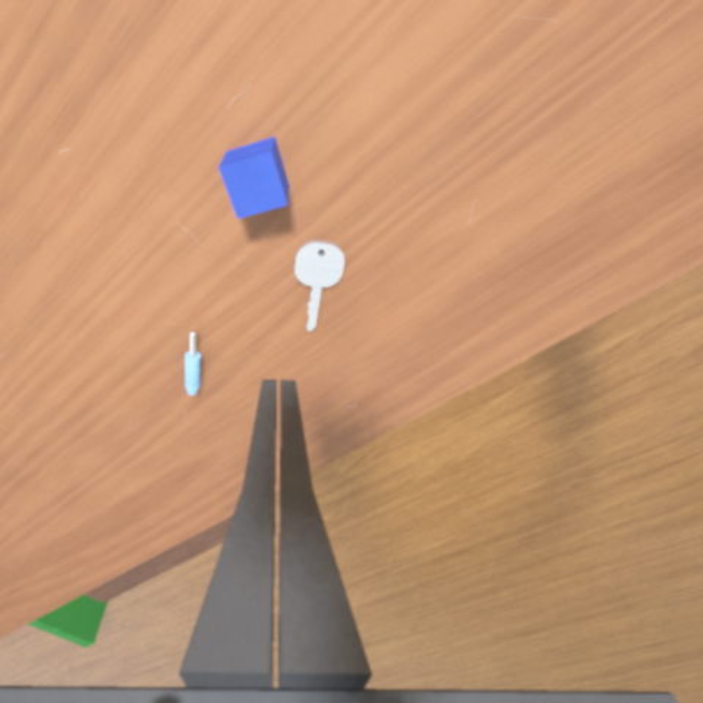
**If the gripper were to line up with the spot at (485,229), would it shift left or right?
1) left
2) right**
2

**The distance from the gripper fingertips to the key at (318,271) is what?
1) 25.2 cm
2) 14.0 cm**
2

**Is the gripper going to be short of the block at (255,177) even after moving 5.5 cm in the direction it points?
1) Yes
2) No**
1

**Fingertips to the plug at (192,366): how far?
1) 10.9 cm
2) 17.4 cm**
2

